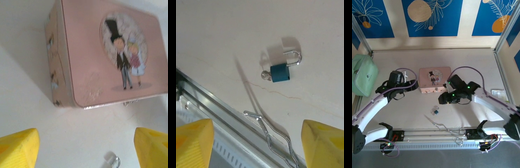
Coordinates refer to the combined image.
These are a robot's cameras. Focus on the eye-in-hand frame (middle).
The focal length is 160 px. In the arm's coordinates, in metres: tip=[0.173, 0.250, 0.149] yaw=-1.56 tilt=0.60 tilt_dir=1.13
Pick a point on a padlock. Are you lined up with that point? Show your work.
Padlock: at (280, 72)
Where the gripper would land if it went straight down: (313, 76)
Offset right in the picture ≈ -0.042 m
Offset up in the picture ≈ 0.001 m
Picture right, in the arm's axes = (cos(yaw), sin(yaw)) = (cos(-1.56), sin(-1.56)) = (0.011, -1.000)
Picture up, in the arm's axes = (-sin(yaw), cos(yaw)) = (1.000, 0.011)
Move = offset right * picture right + offset up * picture up = -0.042 * (0.011, -1.000) + 0.001 * (1.000, 0.011) = (0.001, 0.042) m
Target = tip + move = (0.173, 0.250) + (0.001, 0.042) = (0.174, 0.292) m
Length of the move = sqrt(0.001^2 + 0.042^2) = 0.042 m
Lined up (within 0.02 m)? 0.042 >= 0.02, so no
